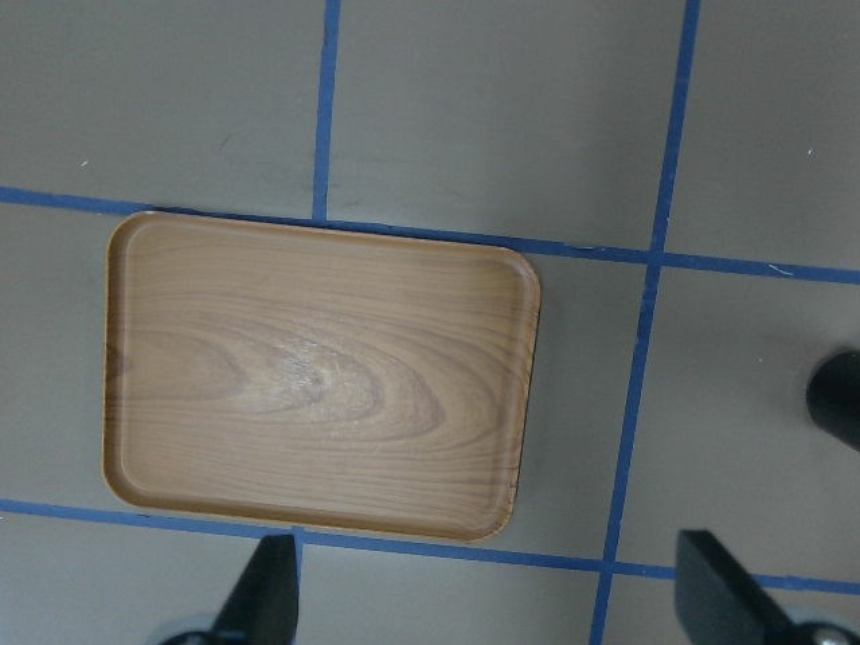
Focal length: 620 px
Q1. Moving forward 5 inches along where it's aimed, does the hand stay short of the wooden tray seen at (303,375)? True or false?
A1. true

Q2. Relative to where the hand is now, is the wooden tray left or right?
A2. left

